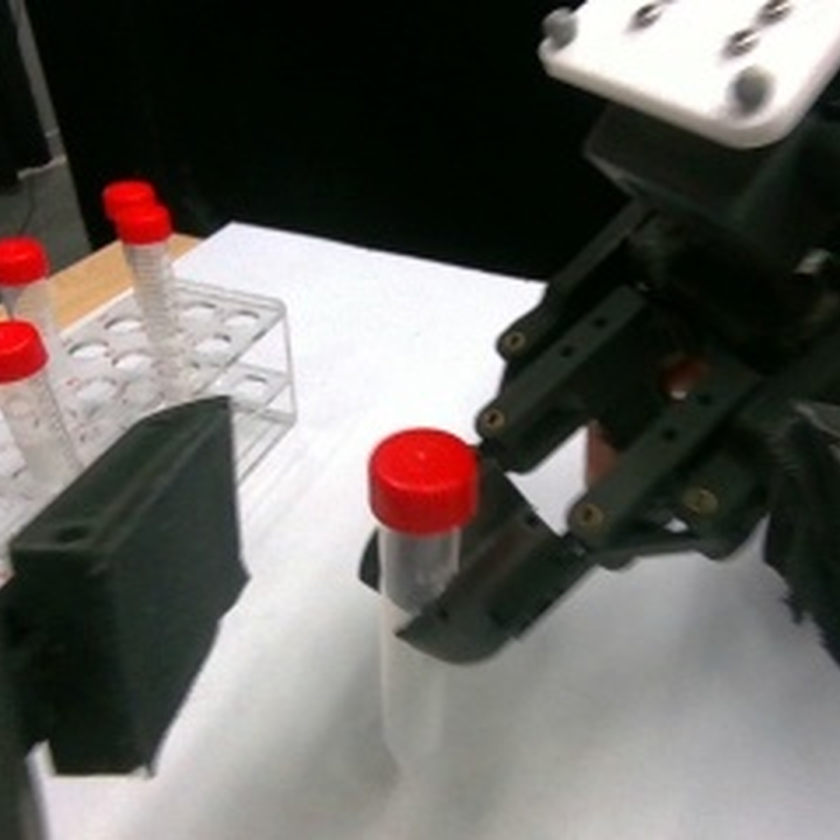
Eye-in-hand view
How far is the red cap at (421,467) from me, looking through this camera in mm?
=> around 147 millimetres
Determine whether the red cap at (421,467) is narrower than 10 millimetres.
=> nope
